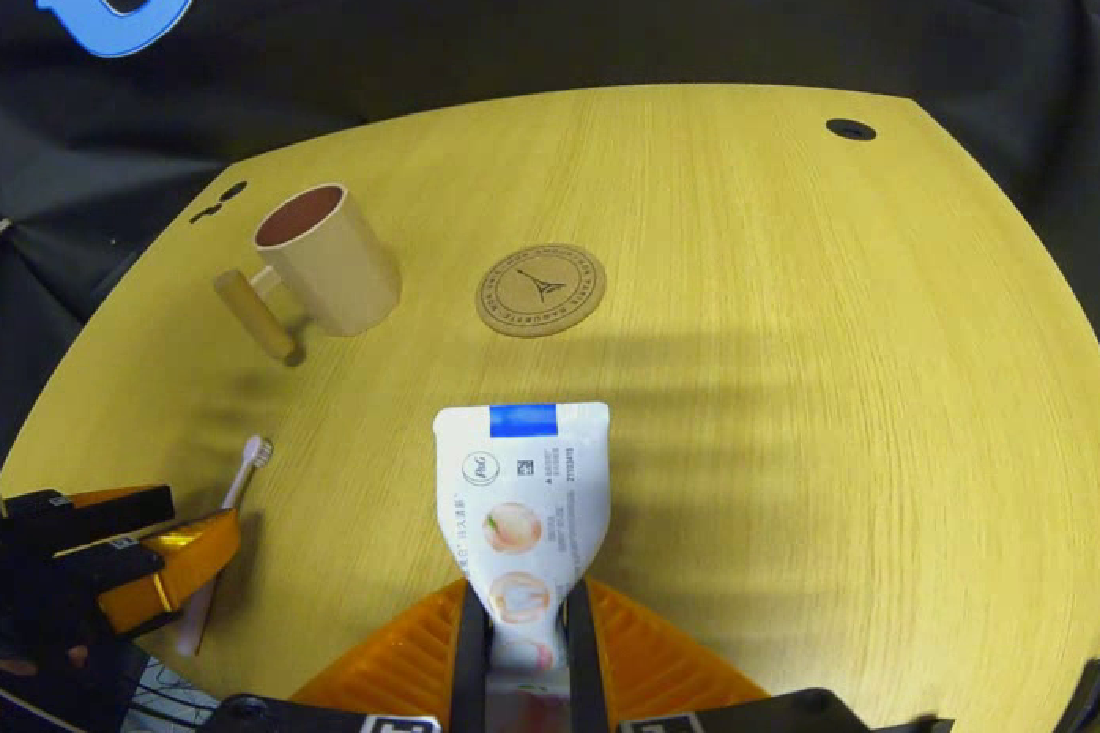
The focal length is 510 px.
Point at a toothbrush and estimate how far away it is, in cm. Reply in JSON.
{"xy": [256, 459], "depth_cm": 31.1}
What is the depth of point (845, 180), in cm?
34.7
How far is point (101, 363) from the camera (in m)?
0.497
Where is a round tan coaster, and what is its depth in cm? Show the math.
Pixel: (542, 286)
Edge pixels: (478, 290), (602, 290)
Apparent size = 602 - 478 = 124 px
True size ≈ 9.2 cm
Depth = focal length * true size / apparent size = 510 * 9.2 / 124 = 37.8 cm
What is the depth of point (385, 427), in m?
0.315
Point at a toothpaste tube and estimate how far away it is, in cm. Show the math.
Pixel: (522, 454)
Edge pixels: (448, 541), (601, 538)
Apparent size = sqrt((601 - 448)^2 + (541 - 538)^2) = 153 px
True size ≈ 4.0 cm
Depth = focal length * true size / apparent size = 510 * 4.0 / 153 = 13.3 cm
